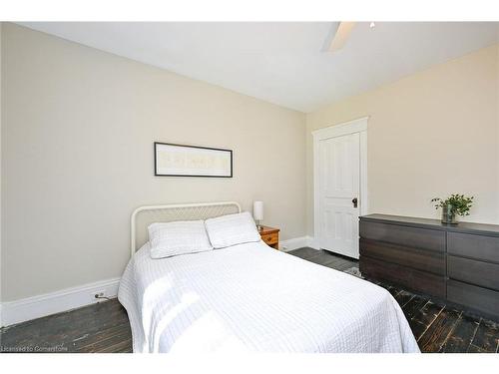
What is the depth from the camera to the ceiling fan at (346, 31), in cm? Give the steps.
Edges: (325, 51), (373, 21)
Real size parallel to the image plane ~ 43.7 cm
Size in the image = sqrt((373 - 325)**2 + (51 - 21)**2) = 57 px
Focal length ~ 210 px
Depth = focal length * real size / size in the image = 210 * 43.7 / 57 = 161.0 cm
